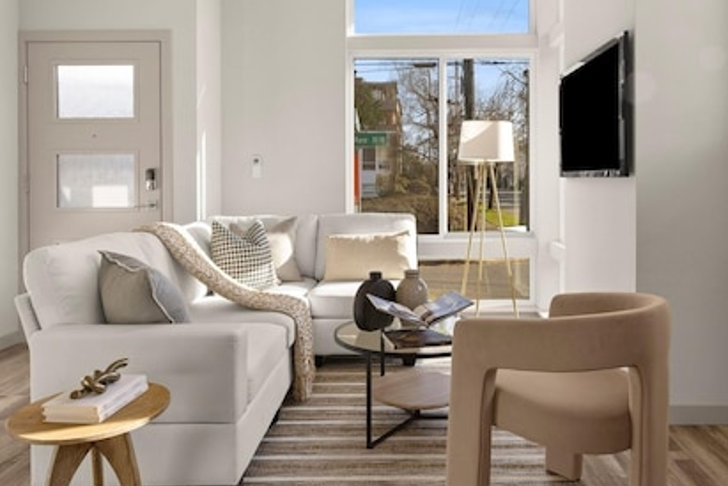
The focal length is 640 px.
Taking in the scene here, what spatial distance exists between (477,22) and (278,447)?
3.66m

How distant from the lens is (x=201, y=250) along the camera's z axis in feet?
11.5

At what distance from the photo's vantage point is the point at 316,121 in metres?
4.96

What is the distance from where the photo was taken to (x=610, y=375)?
2.01 m

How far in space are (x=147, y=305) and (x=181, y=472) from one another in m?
0.58

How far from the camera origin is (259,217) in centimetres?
445

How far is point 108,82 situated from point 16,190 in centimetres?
99

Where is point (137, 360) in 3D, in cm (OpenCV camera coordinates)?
(-71, 37, 208)

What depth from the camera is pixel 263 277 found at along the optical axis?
3.78m

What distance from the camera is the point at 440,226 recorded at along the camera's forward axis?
5.06m

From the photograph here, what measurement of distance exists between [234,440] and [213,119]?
10.6 ft

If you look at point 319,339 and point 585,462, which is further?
point 319,339

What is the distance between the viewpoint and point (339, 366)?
3803mm

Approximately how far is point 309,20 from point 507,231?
7.40ft

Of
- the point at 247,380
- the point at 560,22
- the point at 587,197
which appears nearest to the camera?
the point at 247,380

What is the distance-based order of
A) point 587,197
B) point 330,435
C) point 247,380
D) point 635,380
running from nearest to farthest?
1. point 635,380
2. point 247,380
3. point 330,435
4. point 587,197

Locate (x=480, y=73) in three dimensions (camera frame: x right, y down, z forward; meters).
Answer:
(0.93, -1.35, 4.98)

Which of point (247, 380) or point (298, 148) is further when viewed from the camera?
point (298, 148)

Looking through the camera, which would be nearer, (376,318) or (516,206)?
(376,318)

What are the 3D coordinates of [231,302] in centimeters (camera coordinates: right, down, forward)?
(-70, 31, 345)

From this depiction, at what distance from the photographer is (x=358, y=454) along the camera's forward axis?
8.32ft

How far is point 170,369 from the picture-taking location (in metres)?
2.10

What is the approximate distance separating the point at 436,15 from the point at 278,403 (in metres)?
3.43
